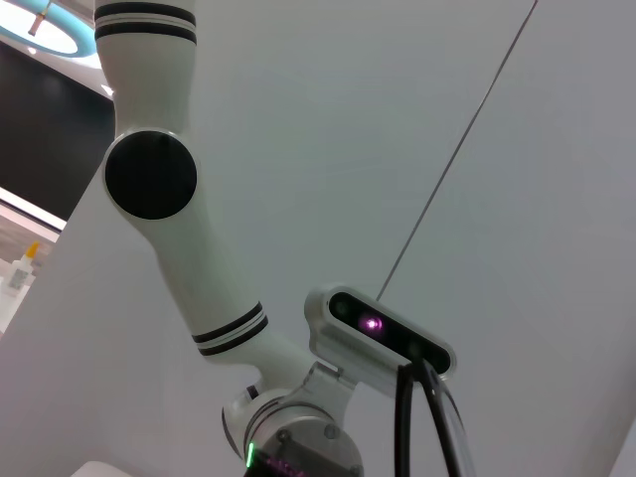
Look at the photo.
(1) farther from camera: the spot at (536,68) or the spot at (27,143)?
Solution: the spot at (27,143)
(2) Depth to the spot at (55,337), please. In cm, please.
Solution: ~74.9 cm
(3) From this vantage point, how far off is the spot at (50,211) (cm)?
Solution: ~416.9 cm
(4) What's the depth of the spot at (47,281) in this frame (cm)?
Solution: ~75.1 cm
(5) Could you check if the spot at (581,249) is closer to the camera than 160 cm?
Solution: yes
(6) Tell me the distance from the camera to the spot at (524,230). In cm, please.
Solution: ~73.7 cm
